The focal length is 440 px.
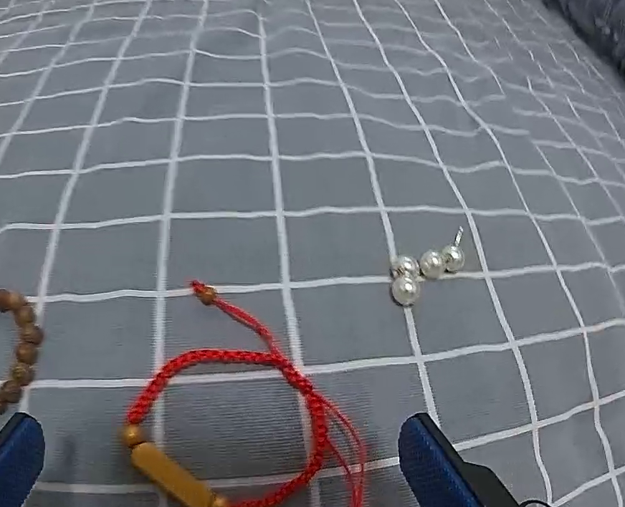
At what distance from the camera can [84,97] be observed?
8.96 inches

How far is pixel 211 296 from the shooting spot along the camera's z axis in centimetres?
16.1

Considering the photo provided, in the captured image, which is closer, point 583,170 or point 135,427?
point 135,427

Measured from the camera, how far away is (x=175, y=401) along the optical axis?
13.7 cm

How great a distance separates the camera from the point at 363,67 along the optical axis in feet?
0.975

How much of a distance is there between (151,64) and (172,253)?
0.514 ft

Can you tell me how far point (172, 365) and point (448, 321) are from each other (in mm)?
112

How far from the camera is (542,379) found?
172 millimetres

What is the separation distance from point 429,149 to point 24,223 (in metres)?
0.219

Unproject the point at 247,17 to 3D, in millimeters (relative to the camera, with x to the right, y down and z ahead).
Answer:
(-43, -191, 317)

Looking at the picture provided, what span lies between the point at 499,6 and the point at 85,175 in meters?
0.533

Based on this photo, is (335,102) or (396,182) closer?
(396,182)

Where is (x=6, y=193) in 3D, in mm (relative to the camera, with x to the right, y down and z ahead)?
(-145, -33, 175)

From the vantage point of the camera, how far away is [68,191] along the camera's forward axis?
18.2 cm

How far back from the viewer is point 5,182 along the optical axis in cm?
17.9

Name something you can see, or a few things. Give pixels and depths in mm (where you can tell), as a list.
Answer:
- red cord bracelet (235, 440)
- grey checked bedspread (215, 81): 253 mm
- pearl earrings (425, 268): 190 mm

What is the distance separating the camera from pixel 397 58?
32.0cm

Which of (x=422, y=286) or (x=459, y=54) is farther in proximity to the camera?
(x=459, y=54)
